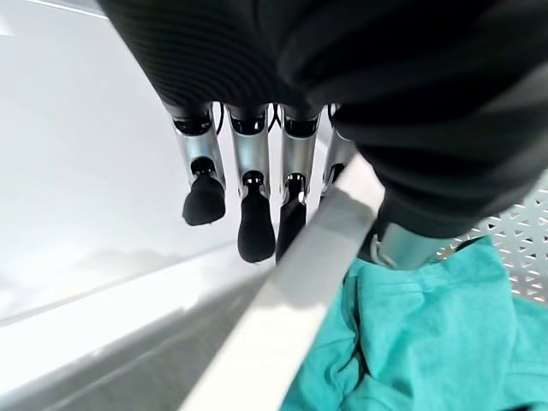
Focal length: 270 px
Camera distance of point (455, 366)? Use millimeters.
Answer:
Around 153 mm
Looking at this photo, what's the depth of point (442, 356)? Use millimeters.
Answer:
Around 153 mm
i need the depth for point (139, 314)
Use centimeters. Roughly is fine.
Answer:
Around 13 cm
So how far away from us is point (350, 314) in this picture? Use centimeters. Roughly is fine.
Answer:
Around 16 cm
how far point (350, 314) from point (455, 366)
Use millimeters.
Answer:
Around 62 mm
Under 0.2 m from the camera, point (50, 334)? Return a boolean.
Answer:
True
